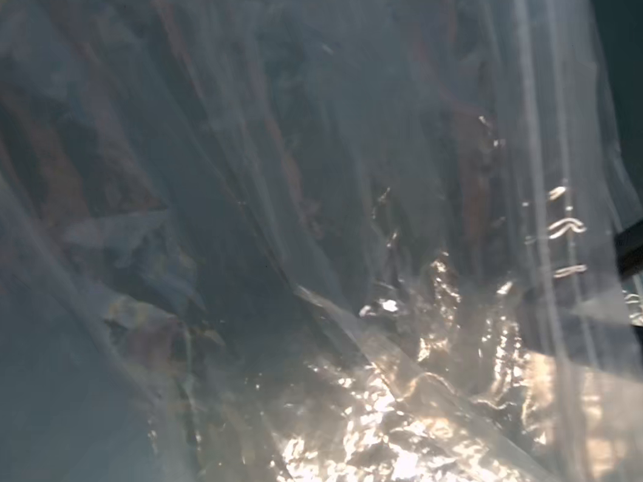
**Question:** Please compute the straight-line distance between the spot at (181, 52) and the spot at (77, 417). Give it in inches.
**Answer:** 5 inches

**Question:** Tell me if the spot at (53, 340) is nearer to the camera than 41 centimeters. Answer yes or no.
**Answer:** Yes

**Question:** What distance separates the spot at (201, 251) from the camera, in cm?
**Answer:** 17 centimeters

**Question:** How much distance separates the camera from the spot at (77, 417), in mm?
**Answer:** 171 millimeters

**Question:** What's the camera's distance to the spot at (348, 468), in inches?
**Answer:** 7 inches

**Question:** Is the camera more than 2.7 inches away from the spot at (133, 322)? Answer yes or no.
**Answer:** Yes

